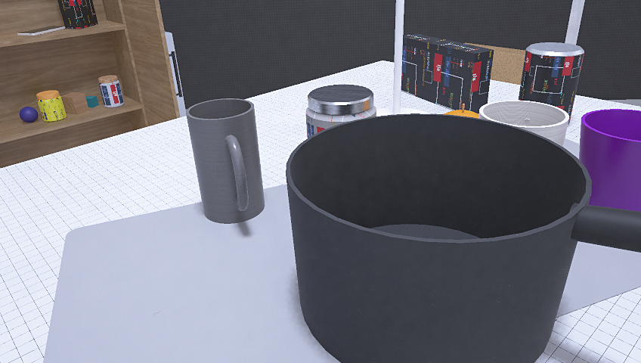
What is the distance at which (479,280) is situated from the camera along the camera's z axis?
0.825ft

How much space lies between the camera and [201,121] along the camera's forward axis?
43.6 centimetres

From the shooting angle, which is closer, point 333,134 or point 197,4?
point 333,134

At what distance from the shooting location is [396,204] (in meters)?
0.452

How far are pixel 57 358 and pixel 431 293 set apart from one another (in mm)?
265

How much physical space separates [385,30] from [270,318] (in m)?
3.253

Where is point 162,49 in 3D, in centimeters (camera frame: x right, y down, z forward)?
(-51.7, -43.3, 154.9)

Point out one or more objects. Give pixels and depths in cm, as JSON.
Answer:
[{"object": "mug", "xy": [219, 160], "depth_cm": 45.2}, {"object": "box", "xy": [446, 72], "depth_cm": 75.9}]

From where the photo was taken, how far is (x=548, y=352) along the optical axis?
321mm

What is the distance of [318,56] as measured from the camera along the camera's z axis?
3462 millimetres

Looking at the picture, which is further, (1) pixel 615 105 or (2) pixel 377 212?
(1) pixel 615 105

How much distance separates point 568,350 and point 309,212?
0.204 m

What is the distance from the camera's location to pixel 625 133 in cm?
46.5

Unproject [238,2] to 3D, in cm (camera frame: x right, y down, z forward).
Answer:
(-57.7, -125.8, 332.3)

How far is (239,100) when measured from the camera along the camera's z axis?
1.592 ft

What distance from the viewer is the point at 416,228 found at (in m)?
0.454

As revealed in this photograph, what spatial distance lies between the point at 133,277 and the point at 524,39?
11.479 ft

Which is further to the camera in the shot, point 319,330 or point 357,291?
point 319,330
